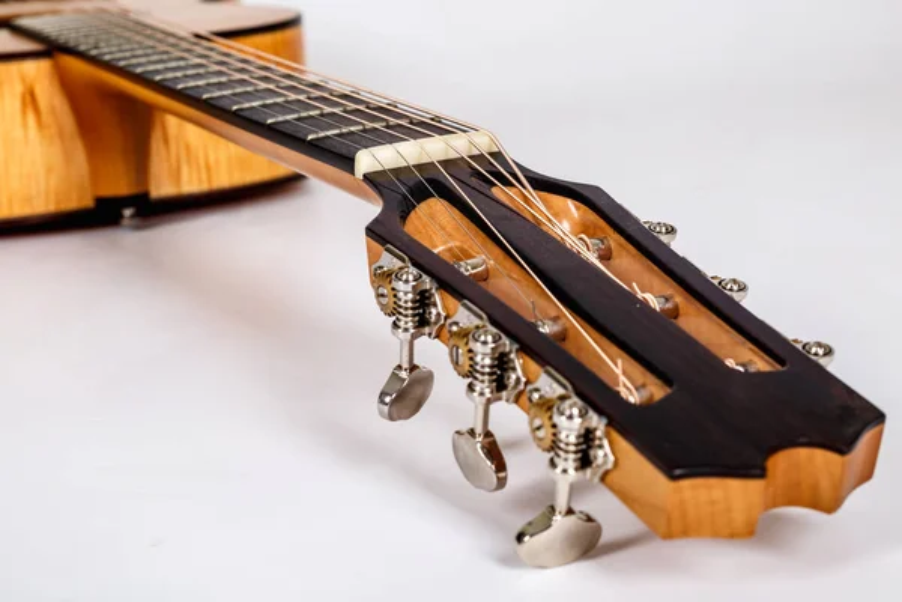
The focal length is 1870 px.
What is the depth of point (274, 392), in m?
0.661
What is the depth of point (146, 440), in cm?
62.6
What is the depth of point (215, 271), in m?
0.802
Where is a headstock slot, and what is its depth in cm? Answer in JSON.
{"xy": [648, 280], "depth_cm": 55.0}
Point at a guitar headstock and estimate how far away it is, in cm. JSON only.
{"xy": [606, 357], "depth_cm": 50.6}
